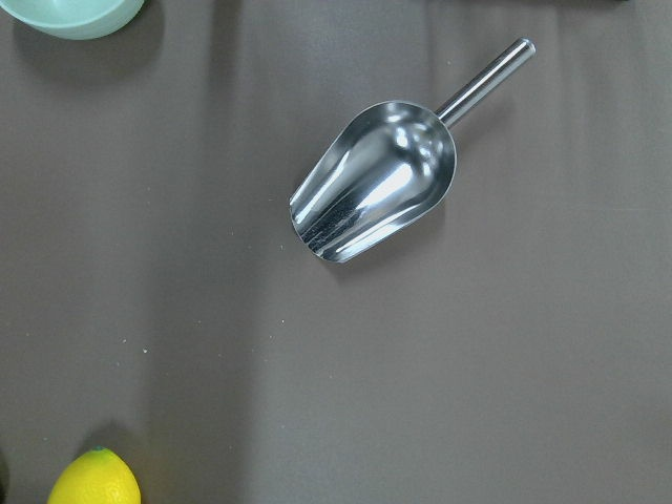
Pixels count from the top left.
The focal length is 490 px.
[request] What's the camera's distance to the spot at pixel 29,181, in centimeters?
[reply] approx. 41.9 centimeters
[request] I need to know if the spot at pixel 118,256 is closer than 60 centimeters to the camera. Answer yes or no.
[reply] yes
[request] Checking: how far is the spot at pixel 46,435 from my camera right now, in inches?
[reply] approx. 15.6 inches
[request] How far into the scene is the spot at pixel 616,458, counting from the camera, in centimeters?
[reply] approx. 40.3 centimeters
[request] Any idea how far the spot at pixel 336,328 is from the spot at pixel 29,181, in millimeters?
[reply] approx. 294 millimeters
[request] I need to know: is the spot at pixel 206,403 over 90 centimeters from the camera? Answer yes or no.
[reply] no
